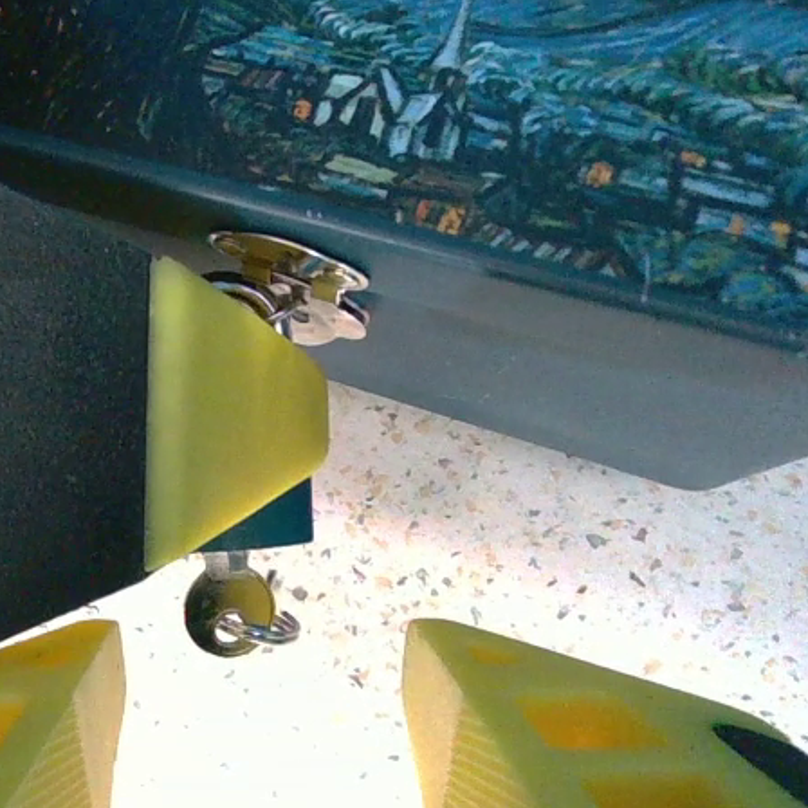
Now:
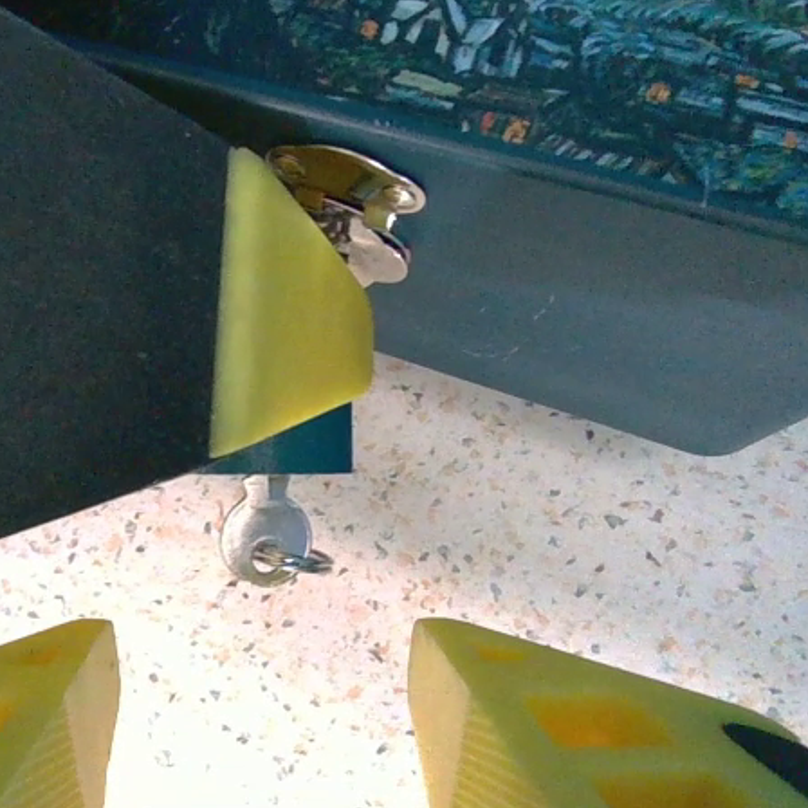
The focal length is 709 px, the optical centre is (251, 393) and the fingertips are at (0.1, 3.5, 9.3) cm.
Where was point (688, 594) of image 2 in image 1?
[673, 614]
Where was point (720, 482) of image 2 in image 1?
[706, 499]
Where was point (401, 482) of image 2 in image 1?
[377, 505]
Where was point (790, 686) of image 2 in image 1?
[782, 708]
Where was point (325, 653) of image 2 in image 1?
[311, 673]
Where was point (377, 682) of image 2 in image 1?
[363, 699]
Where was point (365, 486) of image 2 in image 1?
[341, 510]
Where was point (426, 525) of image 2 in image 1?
[404, 548]
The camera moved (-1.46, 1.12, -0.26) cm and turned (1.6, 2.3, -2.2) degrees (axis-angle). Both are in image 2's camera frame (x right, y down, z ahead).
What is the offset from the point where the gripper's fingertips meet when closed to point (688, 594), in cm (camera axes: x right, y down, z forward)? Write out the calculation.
Same point in image 1: (673, 614)
Lens distortion: small
Without the rotation = (673, 614) rotated by (-1.6, -2.3, 2.2) degrees = (630, 646)
Parallax in x = 630 - 688 = -58 px
Pixels from centre = 630 - 251 = 379 px
Depth = (focal length × move right - pixels from centre × move ahead) / parallax = (709 × (-1.46) - 379 × (-0.26)) / (-58) = (-1035.14 - (-98.54)) / (-58) = -936.6 / (-58) = 16.1 cm
Right of the camera ≈ 10.0 cm
Down from the camera ≈ 4.7 cm
From the fingertips = (right, down, depth) - fingertips = (10.0, 4.7, 16.1) - (0.1, 3.5, 9.3) = (9.9, 1.2, 6.8) cm
If I closed now, would that point be between the fingertips? no
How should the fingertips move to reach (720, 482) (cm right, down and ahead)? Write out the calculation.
Same point in image 1: (706, 499)
Lens distortion: small
Without the rotation = (706, 499) rotated by (-1.6, -2.3, 2.2) degrees = (664, 533)
Parallax in x = 664 - 720 = -56 px
Pixels from centre = 664 - 251 = 413 px
Depth = (focal length × move right - pixels from centre × move ahead) / parallax = (709 × (-1.46) - 413 × (-0.26)) / (-56) = (-1035.14 - (-107.38)) / (-56) = -927.76 / (-56) = 16.6 cm
Right of the camera ≈ 11.1 cm
Down from the camera ≈ 2.1 cm
From the fingertips = (right, down, depth) - fingertips = (11.1, 2.1, 16.6) - (0.1, 3.5, 9.3) = (11.0, -1.4, 7.3) cm
If I closed now, would that point be between the fingertips? no
